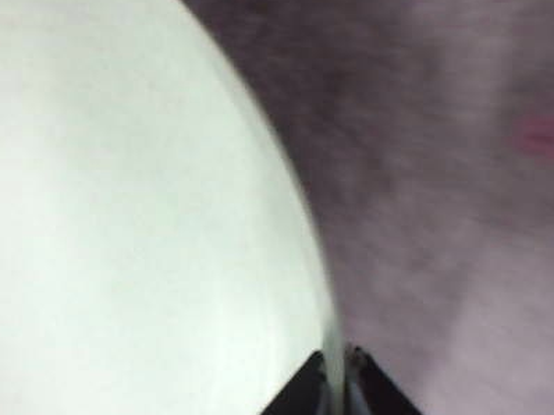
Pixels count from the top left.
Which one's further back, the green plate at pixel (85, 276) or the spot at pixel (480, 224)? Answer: green plate at pixel (85, 276)
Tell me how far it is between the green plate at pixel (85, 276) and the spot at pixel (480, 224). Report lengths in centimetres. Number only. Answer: 10.9
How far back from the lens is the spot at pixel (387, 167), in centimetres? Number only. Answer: 15.8
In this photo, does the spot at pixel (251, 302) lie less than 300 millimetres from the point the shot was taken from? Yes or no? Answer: Yes
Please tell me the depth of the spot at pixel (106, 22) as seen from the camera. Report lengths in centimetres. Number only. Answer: 15.8
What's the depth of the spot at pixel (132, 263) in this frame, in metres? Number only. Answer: 0.175
